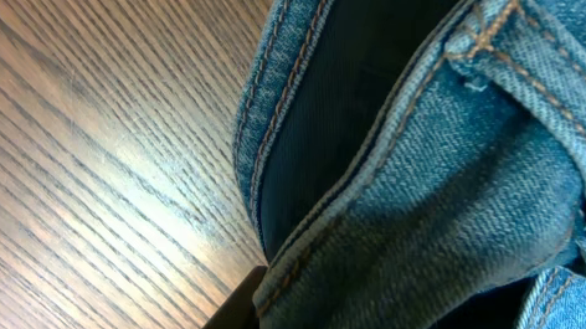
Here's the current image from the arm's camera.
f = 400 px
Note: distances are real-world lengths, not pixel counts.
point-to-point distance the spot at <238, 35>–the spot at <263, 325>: 95 millimeters
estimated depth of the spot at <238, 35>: 133 millimeters
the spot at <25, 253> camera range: 173 millimeters
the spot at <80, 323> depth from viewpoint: 186 millimeters
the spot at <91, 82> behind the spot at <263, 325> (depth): 72 millimeters
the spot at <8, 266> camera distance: 176 millimeters
